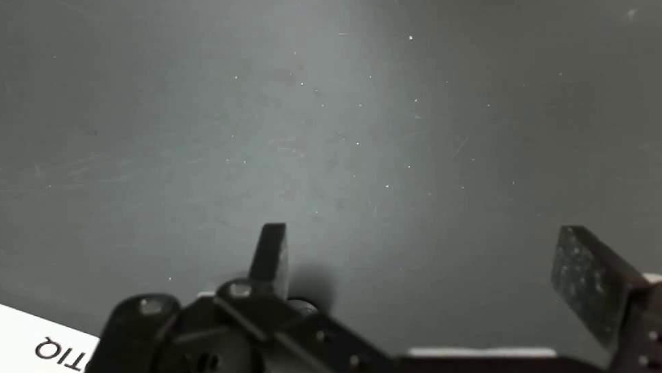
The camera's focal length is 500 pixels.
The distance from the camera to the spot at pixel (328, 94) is 0.490 metres.
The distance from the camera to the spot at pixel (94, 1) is 0.467 metres.
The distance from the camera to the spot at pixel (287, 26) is 0.466 metres.
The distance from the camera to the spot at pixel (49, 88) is 0.505 metres.
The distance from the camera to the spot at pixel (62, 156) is 0.536 metres.
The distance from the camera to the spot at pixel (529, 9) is 0.448 metres.
